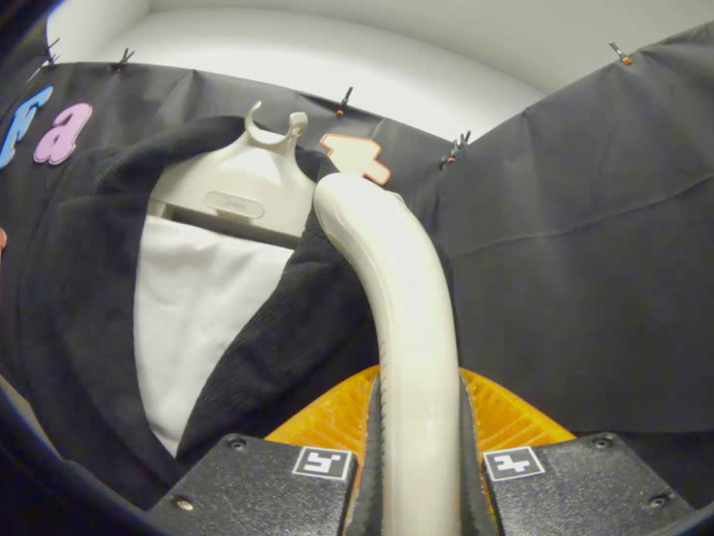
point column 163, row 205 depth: 201 millimetres.
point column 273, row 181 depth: 242 millimetres.
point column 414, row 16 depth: 1204 millimetres.
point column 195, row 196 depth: 213 millimetres.
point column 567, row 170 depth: 412 millimetres.
